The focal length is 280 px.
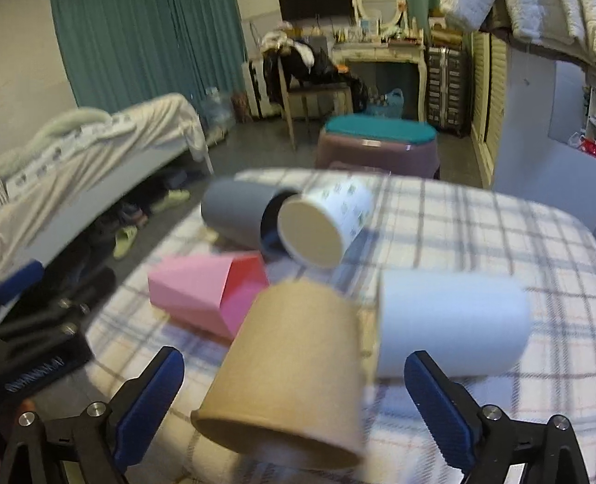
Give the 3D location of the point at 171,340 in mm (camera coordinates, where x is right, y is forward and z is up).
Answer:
(-114, 226, -86)

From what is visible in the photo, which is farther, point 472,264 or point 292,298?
point 472,264

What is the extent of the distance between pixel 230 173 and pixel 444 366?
1793 millimetres

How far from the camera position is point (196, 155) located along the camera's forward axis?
64.34 inches

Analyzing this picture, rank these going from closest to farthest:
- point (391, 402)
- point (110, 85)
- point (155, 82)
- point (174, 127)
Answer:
point (391, 402) < point (174, 127) < point (110, 85) < point (155, 82)

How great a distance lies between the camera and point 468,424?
0.185ft

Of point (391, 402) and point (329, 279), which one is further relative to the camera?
point (329, 279)

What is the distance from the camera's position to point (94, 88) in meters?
2.02

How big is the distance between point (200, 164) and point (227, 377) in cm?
186.4

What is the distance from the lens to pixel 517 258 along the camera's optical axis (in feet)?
0.78

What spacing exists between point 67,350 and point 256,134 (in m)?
2.52

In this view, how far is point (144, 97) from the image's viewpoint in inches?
102.61

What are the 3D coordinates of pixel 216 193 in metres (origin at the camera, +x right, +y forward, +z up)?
(-0.087, 0.293, 0.053)

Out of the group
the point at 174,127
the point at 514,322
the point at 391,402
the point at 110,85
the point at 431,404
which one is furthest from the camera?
the point at 110,85

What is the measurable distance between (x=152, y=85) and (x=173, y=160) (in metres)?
1.72

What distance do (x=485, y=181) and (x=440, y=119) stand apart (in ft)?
3.01

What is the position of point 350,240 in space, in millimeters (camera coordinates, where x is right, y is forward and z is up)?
(46, 249, 1)

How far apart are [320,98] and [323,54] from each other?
2.629ft

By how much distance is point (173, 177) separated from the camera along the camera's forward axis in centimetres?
171.8

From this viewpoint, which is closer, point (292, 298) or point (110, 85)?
point (292, 298)

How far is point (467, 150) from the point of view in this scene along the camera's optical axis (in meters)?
1.70

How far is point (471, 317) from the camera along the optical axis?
0.432 feet

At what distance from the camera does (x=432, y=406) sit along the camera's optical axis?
77 millimetres
